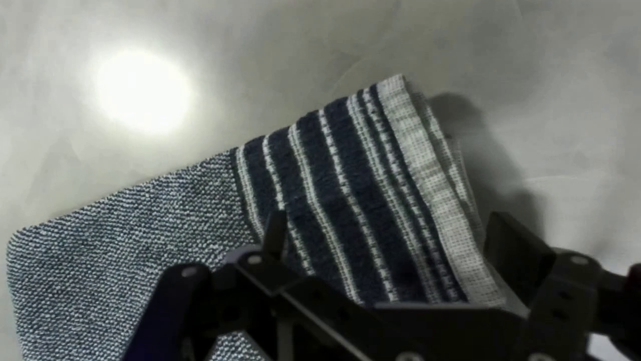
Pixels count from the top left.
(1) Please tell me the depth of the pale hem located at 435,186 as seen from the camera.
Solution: ~17.7 cm
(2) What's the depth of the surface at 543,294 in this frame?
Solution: ~9.2 cm
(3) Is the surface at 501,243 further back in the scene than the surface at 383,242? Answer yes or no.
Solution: no
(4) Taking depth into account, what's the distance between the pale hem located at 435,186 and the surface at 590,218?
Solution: ~8.3 cm
